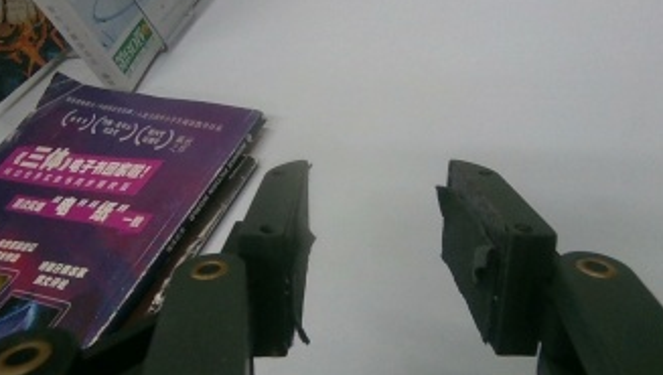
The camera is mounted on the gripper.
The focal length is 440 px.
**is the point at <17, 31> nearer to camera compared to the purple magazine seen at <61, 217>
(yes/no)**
no

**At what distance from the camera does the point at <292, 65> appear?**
around 26.3 centimeters

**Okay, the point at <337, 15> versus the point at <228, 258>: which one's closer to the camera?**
the point at <228, 258>

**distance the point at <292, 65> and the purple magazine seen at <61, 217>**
around 15.0 centimeters

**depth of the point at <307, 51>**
around 26.7 centimeters

